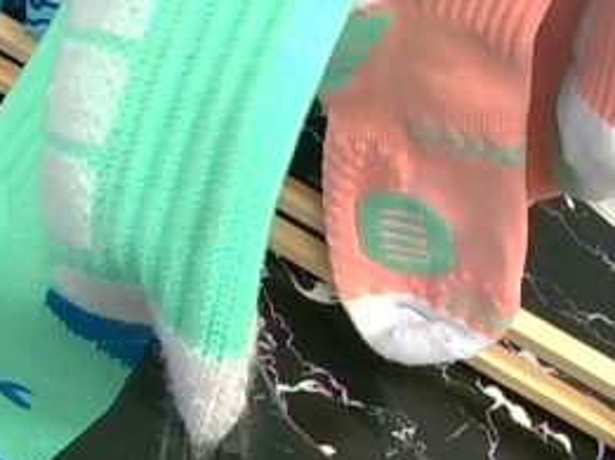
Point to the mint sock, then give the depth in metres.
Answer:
(173,81), 0.102 metres

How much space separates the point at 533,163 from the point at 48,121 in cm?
27.4

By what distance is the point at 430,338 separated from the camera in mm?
415

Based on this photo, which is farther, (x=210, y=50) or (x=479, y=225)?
(x=479, y=225)

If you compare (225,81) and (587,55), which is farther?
(587,55)

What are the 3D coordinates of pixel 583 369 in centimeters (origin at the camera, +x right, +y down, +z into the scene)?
(13.4, 6.8, 46.2)

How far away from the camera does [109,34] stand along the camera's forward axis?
106 millimetres

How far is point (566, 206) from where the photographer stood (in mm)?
572

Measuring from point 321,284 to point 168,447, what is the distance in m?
0.390

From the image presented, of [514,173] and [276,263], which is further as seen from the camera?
[276,263]

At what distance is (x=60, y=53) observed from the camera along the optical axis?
113mm

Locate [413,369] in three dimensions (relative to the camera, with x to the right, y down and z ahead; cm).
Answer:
(5.3, 7.1, 47.6)

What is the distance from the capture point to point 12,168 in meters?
0.141

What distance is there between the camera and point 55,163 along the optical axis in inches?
4.32

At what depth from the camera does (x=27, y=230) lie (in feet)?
0.448

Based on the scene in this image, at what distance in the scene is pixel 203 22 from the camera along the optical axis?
101mm

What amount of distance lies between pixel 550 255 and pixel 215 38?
1.549 feet

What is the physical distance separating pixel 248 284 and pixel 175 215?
0.036ft
